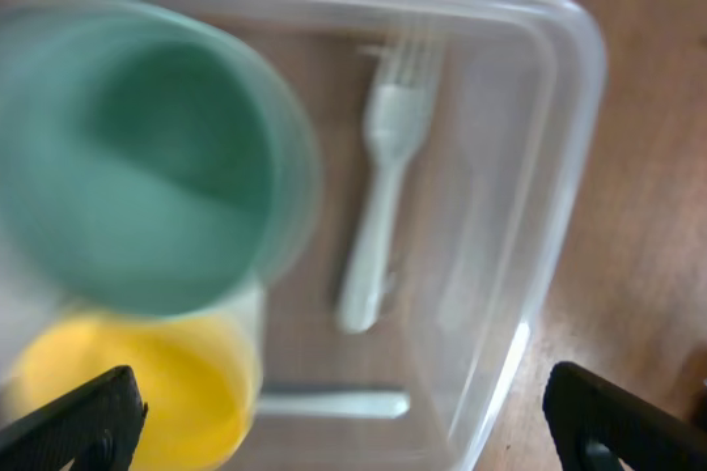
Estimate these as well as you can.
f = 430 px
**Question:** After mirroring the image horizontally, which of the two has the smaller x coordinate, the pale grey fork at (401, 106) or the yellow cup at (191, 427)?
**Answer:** the pale grey fork

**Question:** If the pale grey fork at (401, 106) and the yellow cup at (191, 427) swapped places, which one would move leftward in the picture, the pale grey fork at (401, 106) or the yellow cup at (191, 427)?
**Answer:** the pale grey fork

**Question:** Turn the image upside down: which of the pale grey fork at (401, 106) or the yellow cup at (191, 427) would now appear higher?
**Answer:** the yellow cup

